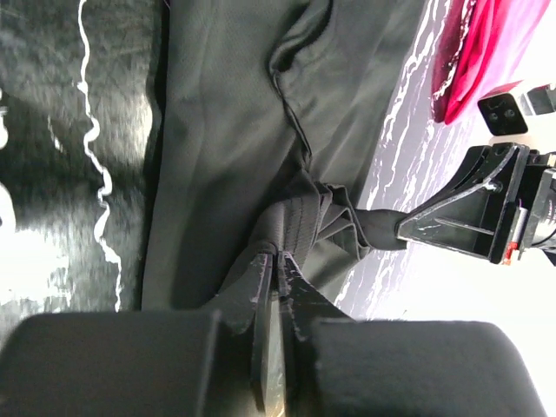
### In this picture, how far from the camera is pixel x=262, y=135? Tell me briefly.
Close to 0.20 m.

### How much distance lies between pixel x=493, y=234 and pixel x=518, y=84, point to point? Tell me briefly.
Approximately 0.13 m.

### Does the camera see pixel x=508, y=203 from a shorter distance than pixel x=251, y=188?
no

